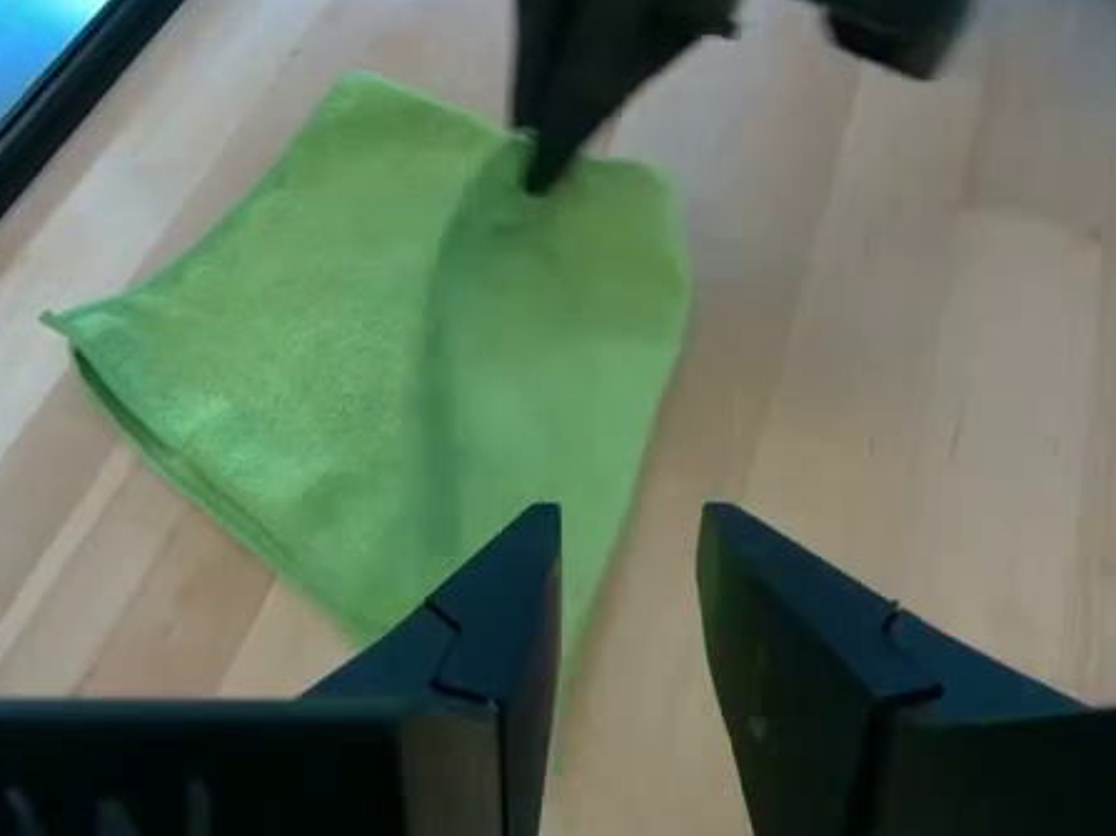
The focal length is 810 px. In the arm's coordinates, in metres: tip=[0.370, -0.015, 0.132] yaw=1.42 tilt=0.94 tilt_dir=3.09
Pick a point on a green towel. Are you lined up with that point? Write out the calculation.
Green towel: pixel (378, 373)
Spot straight below the gripper: (659, 756)
Offset right in the image ≈ -0.096 m
Offset up in the image ≈ 0.138 m
Image right, in the arm's axes = (cos(yaw), sin(yaw)) = (cos(1.42), sin(1.42)) = (0.150, 0.989)
Image up, in the arm's axes = (-sin(yaw), cos(yaw)) = (-0.989, 0.150)
Move = offset right × image right + offset up × image up = -0.096 × (0.150, 0.989) + 0.138 × (-0.989, 0.150) = (-0.151, -0.074) m
New position = tip + move = (0.370, -0.015) + (-0.151, -0.074) = (0.219, -0.089) m
Distance to move = √((-0.151)² + (-0.074)²) = 0.168 m
Lined up (within 0.02 m)? 0.168 ≥ 0.02, so no
